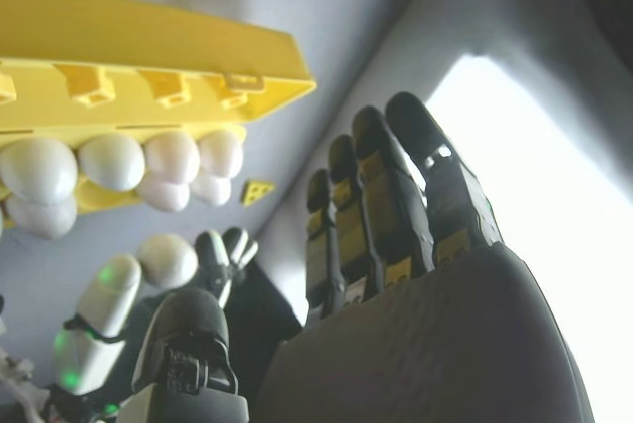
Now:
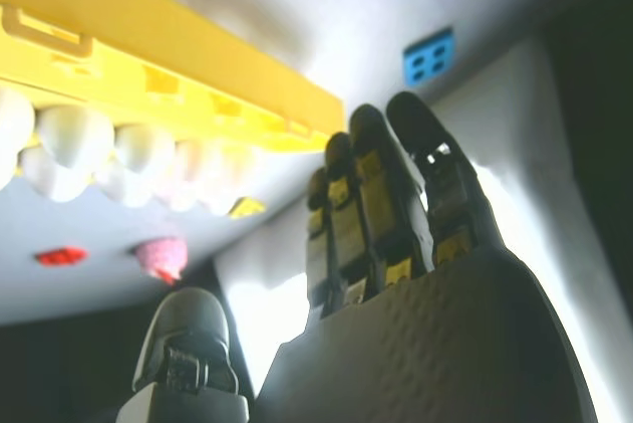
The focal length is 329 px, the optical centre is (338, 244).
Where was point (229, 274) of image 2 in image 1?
[266, 259]
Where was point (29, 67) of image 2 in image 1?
out of view
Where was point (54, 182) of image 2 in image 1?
[44, 223]
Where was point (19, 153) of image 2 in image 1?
[0, 205]
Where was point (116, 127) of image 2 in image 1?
[75, 148]
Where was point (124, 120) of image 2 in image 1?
[80, 139]
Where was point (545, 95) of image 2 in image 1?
out of view
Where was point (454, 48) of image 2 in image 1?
out of view
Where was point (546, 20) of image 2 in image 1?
out of view
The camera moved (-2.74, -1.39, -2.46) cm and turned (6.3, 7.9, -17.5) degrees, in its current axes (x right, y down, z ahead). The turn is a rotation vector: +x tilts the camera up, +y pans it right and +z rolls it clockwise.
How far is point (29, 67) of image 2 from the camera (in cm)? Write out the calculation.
In image 1: out of view, so can't triangulate
Depth ≈ 16.8 cm
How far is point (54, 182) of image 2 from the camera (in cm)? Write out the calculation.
In image 1: (44, 223)
Lens distortion: small
With the camera's turn undone = (44, 223) rotated by (-6.3, -7.9, 17.5) degrees = (-24, 152)
Disparity in x = -24 − 54 = -78 px
Pixels from centre = -24 − 338 = -362 px
Depth = (focal length × move right − pixels from centre × move ahead) ÷ disparity = (329 × (-2.74) − (-362) × (-2.46)) ÷ (-78) = (-901.46 − 890.52) ÷ (-78) = -1791.98 ÷ (-78) = 23.0 cm
